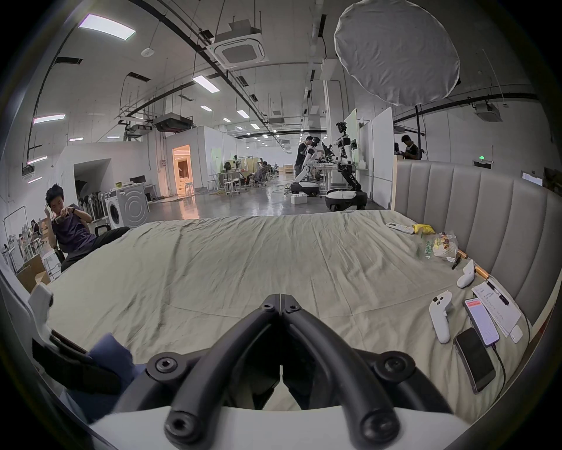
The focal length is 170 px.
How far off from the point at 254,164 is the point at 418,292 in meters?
7.061

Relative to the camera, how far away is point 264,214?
3.045 m

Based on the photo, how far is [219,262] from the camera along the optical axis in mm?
536

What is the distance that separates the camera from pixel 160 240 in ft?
2.400

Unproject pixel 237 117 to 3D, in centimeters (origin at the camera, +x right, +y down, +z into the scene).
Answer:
(-202.7, -501.1, 653.2)

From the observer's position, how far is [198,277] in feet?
1.503

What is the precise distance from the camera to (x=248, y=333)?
0.218ft

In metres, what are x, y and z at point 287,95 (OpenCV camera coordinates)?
(0.296, -5.928, 6.066)

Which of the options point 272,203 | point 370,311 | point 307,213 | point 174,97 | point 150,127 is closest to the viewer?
point 370,311

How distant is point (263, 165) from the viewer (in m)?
6.415

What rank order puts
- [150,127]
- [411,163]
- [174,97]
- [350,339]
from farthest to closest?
[150,127], [174,97], [411,163], [350,339]

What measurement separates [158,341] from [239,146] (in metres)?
7.847

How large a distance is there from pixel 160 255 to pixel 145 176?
25.612ft

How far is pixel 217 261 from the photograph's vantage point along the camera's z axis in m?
0.549

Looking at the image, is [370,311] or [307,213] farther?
[307,213]

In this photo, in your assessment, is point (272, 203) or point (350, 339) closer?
point (350, 339)

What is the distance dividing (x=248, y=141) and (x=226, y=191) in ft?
10.255

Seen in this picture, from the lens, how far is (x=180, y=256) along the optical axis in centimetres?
58.1

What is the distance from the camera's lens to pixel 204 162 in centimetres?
629.5

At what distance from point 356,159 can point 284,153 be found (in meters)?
4.218

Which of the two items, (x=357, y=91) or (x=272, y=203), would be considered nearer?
(x=272, y=203)

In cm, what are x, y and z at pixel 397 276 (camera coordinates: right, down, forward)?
(33.6, 14.9, 39.1)

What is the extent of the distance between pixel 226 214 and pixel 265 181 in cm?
383.6
